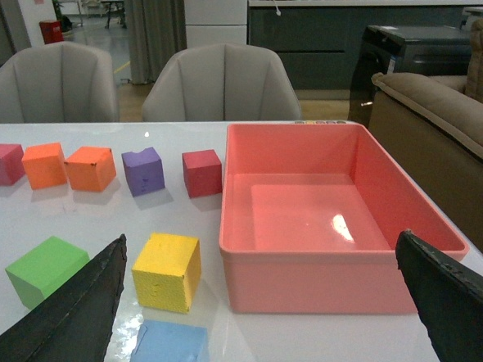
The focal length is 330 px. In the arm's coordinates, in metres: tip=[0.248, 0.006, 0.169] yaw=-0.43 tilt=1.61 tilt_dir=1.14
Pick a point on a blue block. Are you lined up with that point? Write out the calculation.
Blue block: pixel (164, 341)
Spot straight below the gripper: below the image
Gap right in the image ≈ -0.065 m
Gap up in the image ≈ 0.106 m
Image right, in the arm's axes = (cos(yaw), sin(yaw)) = (cos(-0.43), sin(-0.43)) = (0.909, -0.417)
Image up, in the arm's axes = (-sin(yaw), cos(yaw)) = (0.417, 0.909)
Move = gap right · image right + gap up · image up = -0.065 · (0.909, -0.417) + 0.106 · (0.417, 0.909) = (-0.015, 0.123) m
New position = tip + move = (0.248, 0.006) + (-0.015, 0.123) = (0.233, 0.129) m
Length of the move = √((-0.015)² + 0.123²) = 0.124 m
Lined up (within 0.02 m)? 0.124 ≥ 0.02, so no
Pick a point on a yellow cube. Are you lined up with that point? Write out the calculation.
Yellow cube: pixel (167, 267)
Spot straight below the gripper: below the image
Gap right in the image ≈ -0.073 m
Gap up in the image ≈ 0.185 m
Image right, in the arm's axes = (cos(yaw), sin(yaw)) = (cos(-0.43), sin(-0.43)) = (0.909, -0.417)
Image up, in the arm's axes = (-sin(yaw), cos(yaw)) = (0.417, 0.909)
Move = gap right · image right + gap up · image up = -0.073 · (0.909, -0.417) + 0.185 · (0.417, 0.909) = (0.011, 0.199) m
New position = tip + move = (0.248, 0.006) + (0.011, 0.199) = (0.259, 0.205) m
Length of the move = √(0.011² + 0.199²) = 0.199 m
Lined up (within 0.02 m)? 0.199 ≥ 0.02, so no
